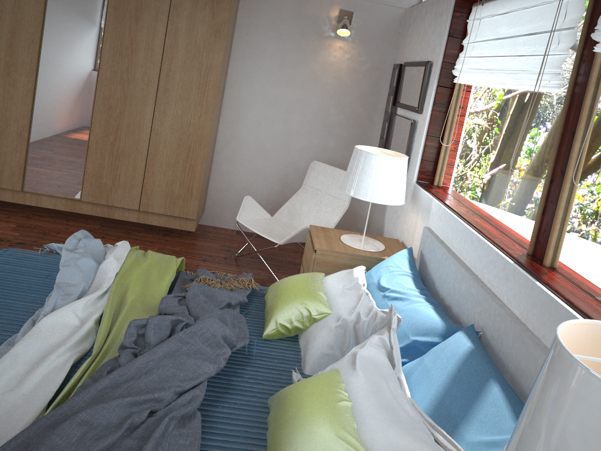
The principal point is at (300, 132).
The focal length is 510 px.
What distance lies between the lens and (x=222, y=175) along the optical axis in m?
4.52

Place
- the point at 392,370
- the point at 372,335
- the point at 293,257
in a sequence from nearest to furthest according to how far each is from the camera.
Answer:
1. the point at 392,370
2. the point at 372,335
3. the point at 293,257

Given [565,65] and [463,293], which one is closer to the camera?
[565,65]

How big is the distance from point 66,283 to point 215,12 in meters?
2.17

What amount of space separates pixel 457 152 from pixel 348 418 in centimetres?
194

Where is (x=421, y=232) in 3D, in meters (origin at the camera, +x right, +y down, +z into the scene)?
(0.73, 0.60, 3.09)

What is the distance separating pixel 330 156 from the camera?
4.55m

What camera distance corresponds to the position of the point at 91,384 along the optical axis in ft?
5.10

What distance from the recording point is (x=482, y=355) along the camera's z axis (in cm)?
184

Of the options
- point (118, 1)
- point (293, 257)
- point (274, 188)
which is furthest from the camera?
point (274, 188)

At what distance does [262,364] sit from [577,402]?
4.82 feet

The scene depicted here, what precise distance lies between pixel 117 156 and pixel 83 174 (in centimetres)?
29

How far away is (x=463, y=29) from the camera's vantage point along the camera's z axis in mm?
3282

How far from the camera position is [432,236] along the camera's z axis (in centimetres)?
278

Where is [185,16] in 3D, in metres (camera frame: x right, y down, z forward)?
(-0.84, -0.85, 3.75)

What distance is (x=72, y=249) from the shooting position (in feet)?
8.70

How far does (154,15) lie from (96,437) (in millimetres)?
2962

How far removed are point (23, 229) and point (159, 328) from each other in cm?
239

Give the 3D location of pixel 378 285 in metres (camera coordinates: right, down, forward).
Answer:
(0.39, 0.76, 2.56)

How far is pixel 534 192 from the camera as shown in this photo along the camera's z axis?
2189 mm

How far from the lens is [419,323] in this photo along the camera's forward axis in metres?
2.17

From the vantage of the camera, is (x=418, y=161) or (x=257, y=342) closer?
(x=257, y=342)
